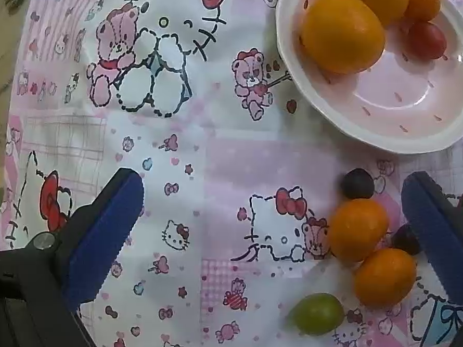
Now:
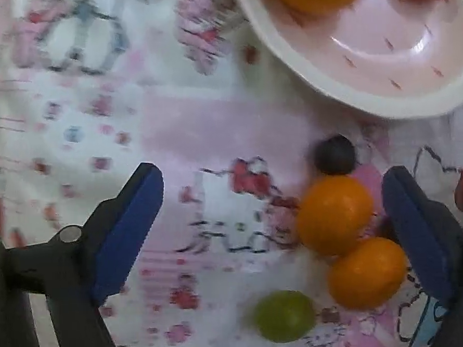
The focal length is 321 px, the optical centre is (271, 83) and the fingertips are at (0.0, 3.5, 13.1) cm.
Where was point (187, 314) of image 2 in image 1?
[236, 314]
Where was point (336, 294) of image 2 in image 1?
[360, 293]
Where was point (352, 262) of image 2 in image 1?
[372, 267]
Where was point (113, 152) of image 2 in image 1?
[181, 180]
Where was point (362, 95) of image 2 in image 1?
[378, 137]
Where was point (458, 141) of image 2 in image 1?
[455, 173]
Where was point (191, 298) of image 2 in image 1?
[241, 300]
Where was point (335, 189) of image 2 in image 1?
[359, 208]
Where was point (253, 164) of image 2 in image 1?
[293, 191]
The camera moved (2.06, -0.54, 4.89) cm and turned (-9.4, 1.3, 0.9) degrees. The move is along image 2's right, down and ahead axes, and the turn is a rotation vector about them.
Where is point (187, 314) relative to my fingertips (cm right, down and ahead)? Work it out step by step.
Same point in image 1: (236, 314)
Lens distortion: large, but it has little effect on this depth
Without the rotation = (236, 314) rotated by (9.4, -1.3, -0.9) degrees = (235, 243)
Disparity in y = 243 - 314 = -71 px
Pixels from centre = 243 - 83 = 160 px
Depth = (focal length * move down - pixels from centre * move ahead) / disparity = (321 * (-0.54) - 160 * 4.89) / (-71) = (-173.34 - 782.4) / (-71) = -955.74 / (-71) = 13.5 cm
Right of the camera: about -4.5 cm
Down from the camera: about 12.4 cm
From the fingertips = (right, down, depth) - fingertips = (-4.5, 12.4, 13.5) - (0.0, 3.5, 13.1) = (-4.5, 8.9, 0.4) cm
Is that point where the fingertips would close? no
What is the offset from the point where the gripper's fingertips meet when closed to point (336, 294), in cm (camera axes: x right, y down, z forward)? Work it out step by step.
Same point in image 1: (360, 293)
Lens distortion: too large to triangulate
Estimated depth: about 13.6 cm
Right of the camera: about 3.4 cm
Down from the camera: about 10.8 cm
From the fingertips = (right, down, depth) - fingertips = (3.4, 10.8, 13.6) - (0.0, 3.5, 13.1) = (3.4, 7.3, 0.5) cm
Is that point where the fingertips would close? no
